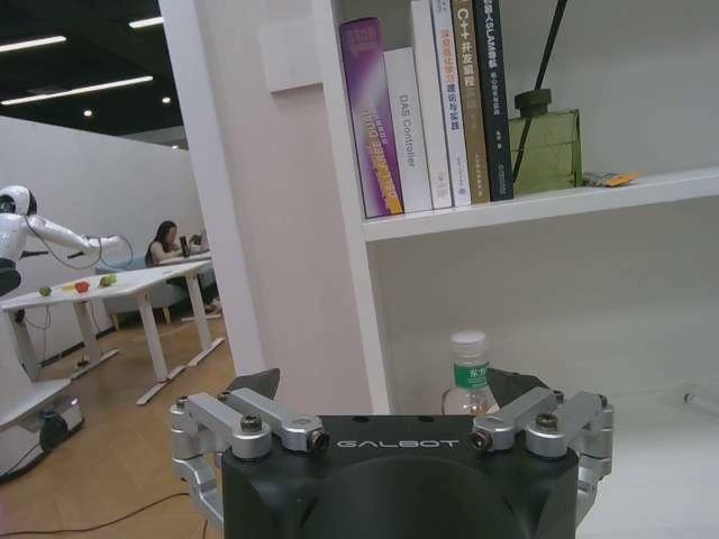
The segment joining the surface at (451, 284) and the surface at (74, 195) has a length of 458 centimeters.
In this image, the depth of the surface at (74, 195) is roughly 417 centimeters.
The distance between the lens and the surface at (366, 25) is 45 centimeters.
